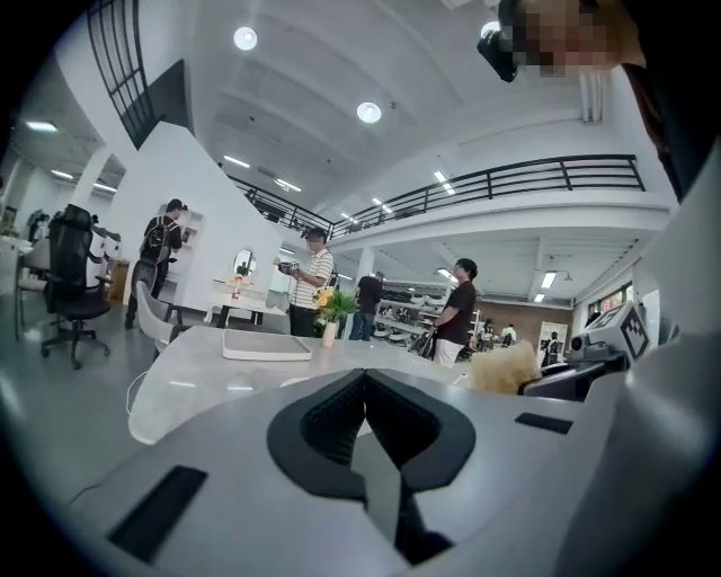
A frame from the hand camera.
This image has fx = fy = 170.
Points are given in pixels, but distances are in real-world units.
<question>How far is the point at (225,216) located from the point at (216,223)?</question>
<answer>0.2 meters</answer>
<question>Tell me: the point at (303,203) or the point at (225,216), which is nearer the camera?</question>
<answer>the point at (225,216)</answer>
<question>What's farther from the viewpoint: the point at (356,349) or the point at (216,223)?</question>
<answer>the point at (216,223)</answer>
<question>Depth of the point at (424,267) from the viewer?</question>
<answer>5.0 meters</answer>
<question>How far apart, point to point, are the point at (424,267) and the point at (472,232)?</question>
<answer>2.8 meters</answer>
